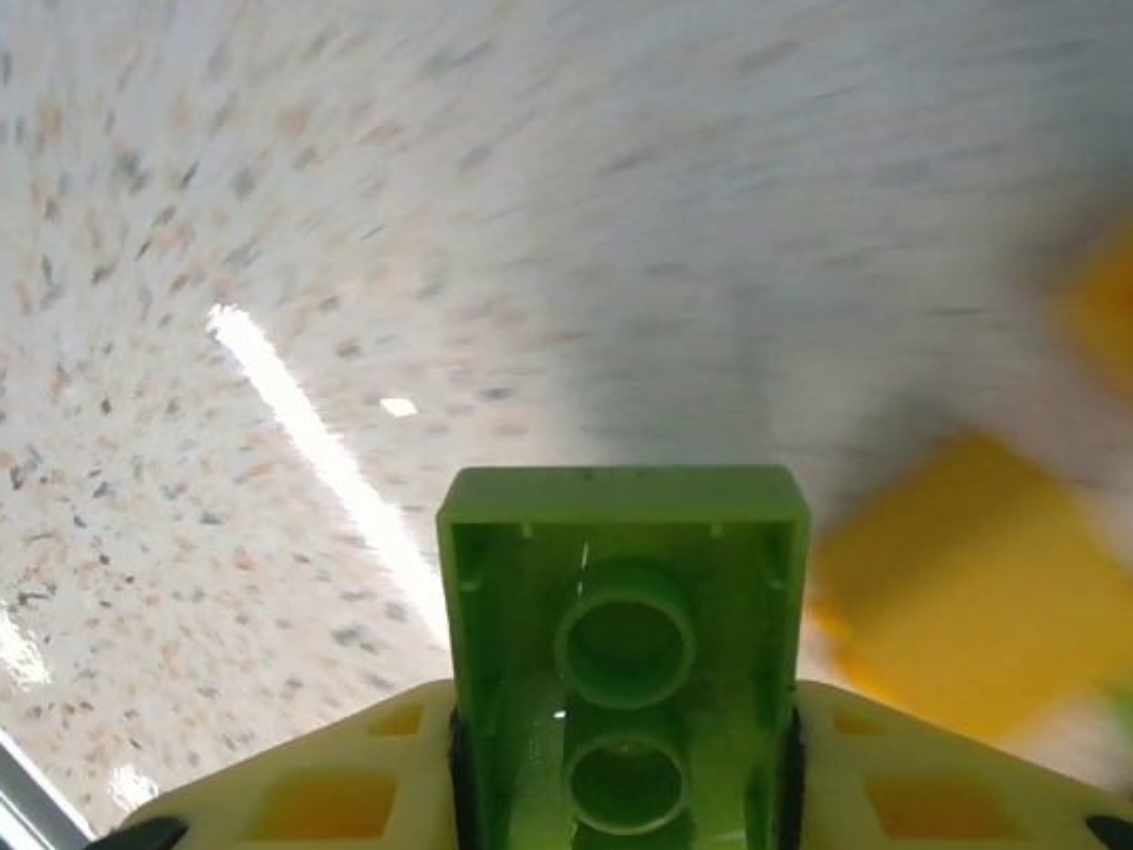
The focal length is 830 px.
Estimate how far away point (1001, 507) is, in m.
0.123
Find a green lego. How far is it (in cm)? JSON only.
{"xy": [625, 602], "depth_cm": 7.4}
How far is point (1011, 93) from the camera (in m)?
0.127
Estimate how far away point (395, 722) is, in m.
0.080
